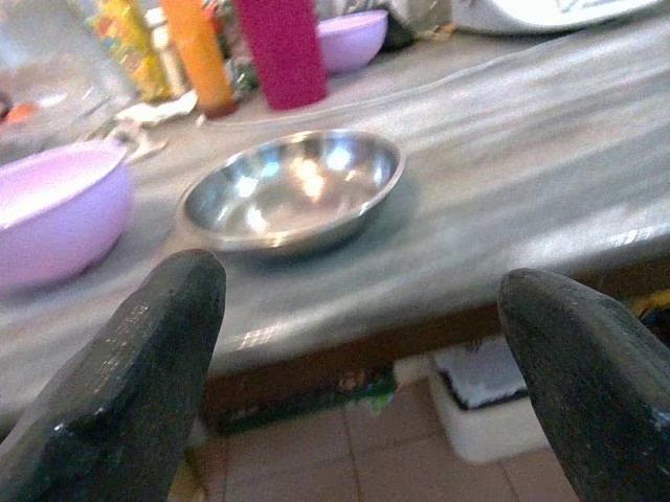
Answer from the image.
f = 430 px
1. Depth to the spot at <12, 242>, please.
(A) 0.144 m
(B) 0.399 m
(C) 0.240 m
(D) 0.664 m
(C) 0.240 m
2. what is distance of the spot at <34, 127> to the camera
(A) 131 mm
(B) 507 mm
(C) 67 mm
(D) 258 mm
(B) 507 mm
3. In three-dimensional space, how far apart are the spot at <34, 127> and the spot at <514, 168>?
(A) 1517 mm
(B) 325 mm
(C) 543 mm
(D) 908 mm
(C) 543 mm
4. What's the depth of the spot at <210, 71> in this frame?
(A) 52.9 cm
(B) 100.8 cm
(A) 52.9 cm
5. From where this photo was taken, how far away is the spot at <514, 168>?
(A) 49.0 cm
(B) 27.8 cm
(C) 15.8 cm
(B) 27.8 cm
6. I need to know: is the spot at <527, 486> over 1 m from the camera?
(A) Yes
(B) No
(B) No
